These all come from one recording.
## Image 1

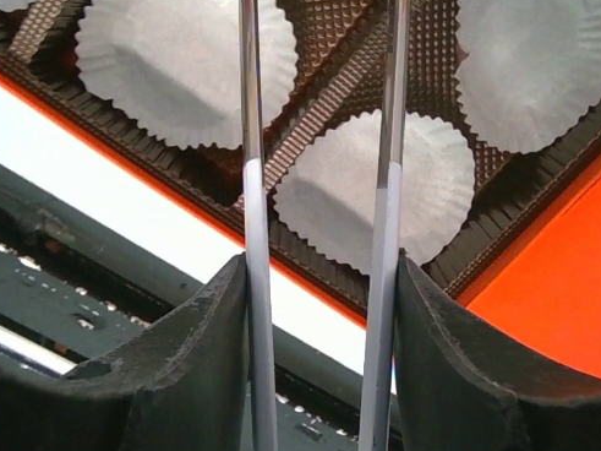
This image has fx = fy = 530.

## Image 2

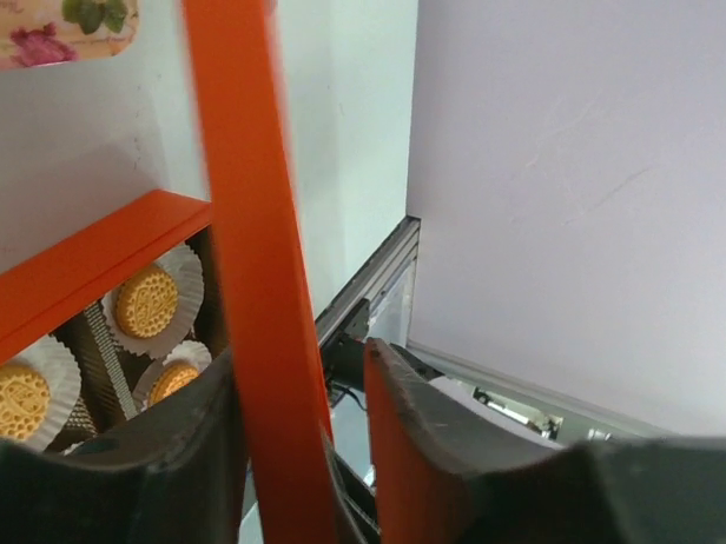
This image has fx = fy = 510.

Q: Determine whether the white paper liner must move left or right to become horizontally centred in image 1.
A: Left
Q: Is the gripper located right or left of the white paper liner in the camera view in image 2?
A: Right
